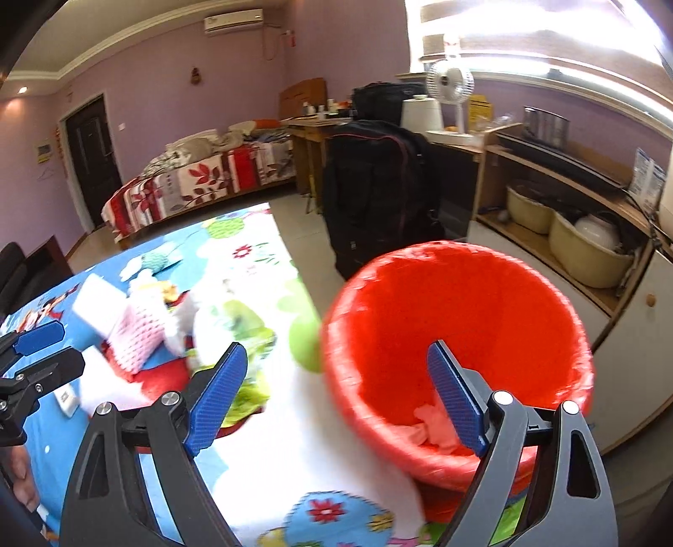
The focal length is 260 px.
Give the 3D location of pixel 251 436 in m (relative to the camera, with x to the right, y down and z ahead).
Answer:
(-0.071, 0.129, 0.174)

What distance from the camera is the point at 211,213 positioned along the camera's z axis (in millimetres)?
2171

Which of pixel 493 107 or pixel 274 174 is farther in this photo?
pixel 274 174

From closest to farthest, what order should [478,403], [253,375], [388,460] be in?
1. [478,403]
2. [388,460]
3. [253,375]

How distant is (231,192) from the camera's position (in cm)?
204.0

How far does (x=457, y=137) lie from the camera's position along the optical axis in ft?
2.142

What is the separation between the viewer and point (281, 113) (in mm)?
2927

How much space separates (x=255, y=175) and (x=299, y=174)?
0.388m

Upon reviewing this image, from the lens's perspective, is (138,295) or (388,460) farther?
(138,295)

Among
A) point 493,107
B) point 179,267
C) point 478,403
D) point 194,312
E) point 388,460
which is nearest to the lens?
point 478,403

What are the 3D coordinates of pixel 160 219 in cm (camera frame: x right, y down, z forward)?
(-159.0, -51.8, 187.1)

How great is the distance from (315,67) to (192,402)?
9.093 ft

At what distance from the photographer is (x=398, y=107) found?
81.7 cm

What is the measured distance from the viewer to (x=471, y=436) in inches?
2.44

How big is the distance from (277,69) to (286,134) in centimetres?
161.7

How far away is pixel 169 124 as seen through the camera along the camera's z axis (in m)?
2.462

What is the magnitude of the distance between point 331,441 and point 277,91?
12.747 feet

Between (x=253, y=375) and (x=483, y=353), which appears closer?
(x=253, y=375)

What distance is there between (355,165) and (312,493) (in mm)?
884

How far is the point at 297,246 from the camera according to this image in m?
1.595

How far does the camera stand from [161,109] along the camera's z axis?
2285 millimetres

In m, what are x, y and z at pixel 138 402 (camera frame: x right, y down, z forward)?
(-0.211, 0.131, 0.188)

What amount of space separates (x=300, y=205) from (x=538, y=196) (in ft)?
5.953
